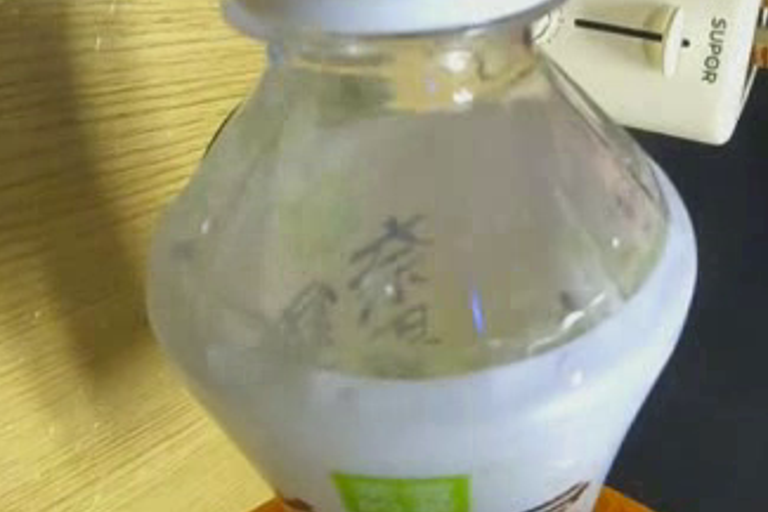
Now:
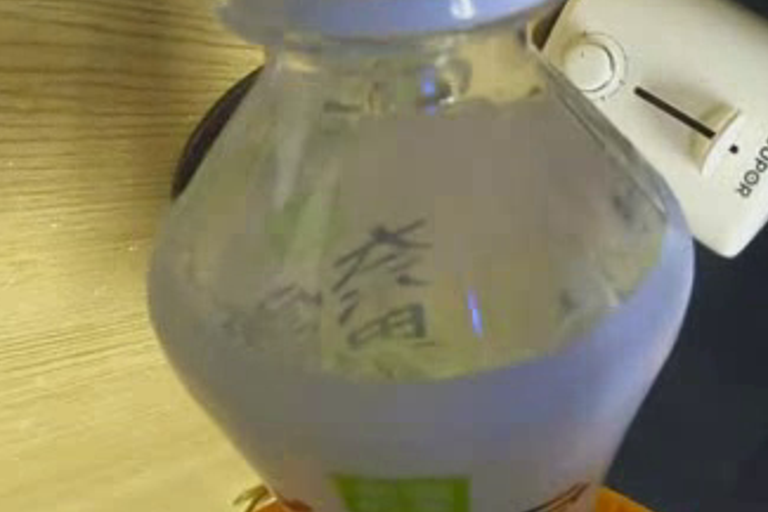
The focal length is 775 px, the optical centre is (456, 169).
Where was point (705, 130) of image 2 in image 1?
[652, 35]
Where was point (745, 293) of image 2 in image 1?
[755, 168]
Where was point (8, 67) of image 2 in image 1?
[12, 180]
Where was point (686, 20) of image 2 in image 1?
out of view
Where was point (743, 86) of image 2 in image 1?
out of view
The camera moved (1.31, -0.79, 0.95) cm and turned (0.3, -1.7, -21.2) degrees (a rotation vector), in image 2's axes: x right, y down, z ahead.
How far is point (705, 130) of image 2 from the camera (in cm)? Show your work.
Match in image 1: (652, 35)
Lens distortion: too large to triangulate
Depth by eye ≈ 34.6 cm
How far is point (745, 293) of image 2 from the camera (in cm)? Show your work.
Match in image 1: (755, 168)
Lens distortion: too large to triangulate
Depth by eye ≈ 60.6 cm
